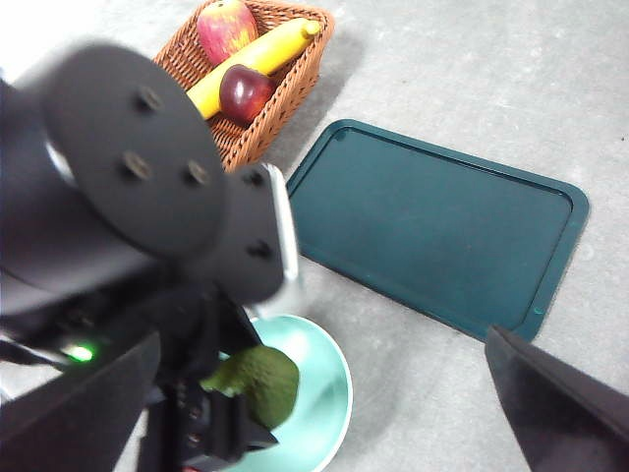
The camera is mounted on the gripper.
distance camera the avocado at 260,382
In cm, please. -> 23.8 centimeters
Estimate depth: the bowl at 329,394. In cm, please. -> 34.0 centimeters
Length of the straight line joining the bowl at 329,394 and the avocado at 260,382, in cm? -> 11.8 centimeters
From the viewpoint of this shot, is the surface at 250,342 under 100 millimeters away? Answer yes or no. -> no
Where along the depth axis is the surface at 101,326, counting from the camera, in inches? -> 6.1 inches
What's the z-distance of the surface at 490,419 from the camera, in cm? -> 32.7 centimeters
